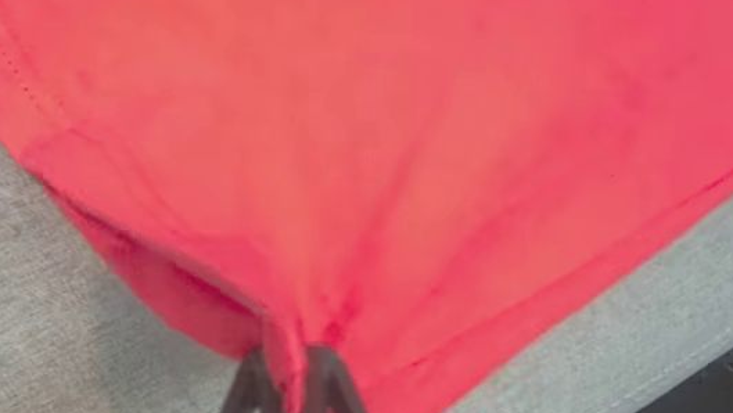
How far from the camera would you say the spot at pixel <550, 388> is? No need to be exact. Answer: 21 centimetres.
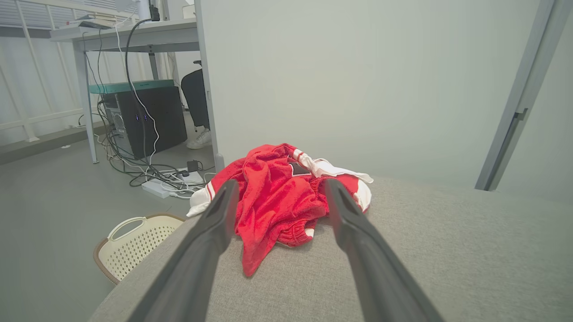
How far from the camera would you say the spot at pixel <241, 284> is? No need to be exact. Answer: 24 centimetres.
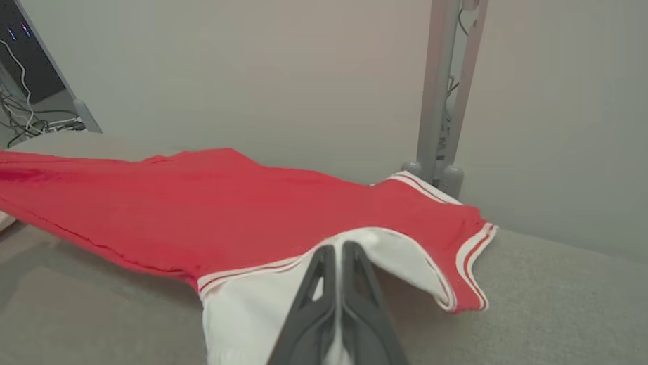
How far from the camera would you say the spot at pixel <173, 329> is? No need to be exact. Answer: 29 centimetres.
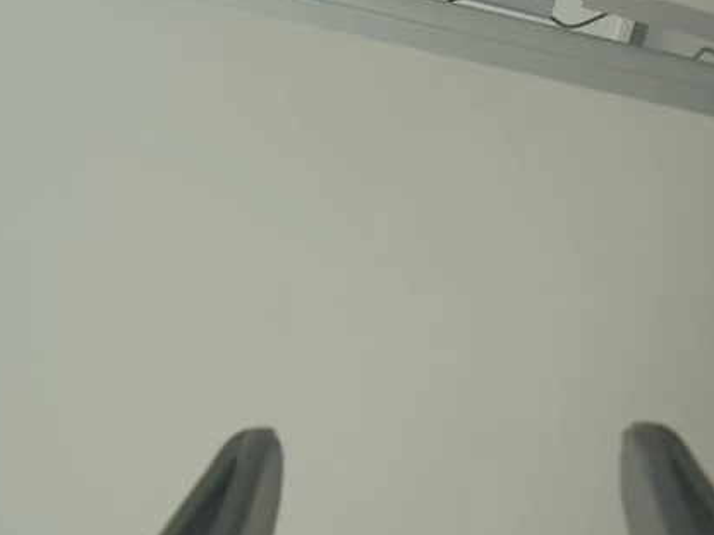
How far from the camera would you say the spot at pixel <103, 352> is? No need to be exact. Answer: 82 centimetres.
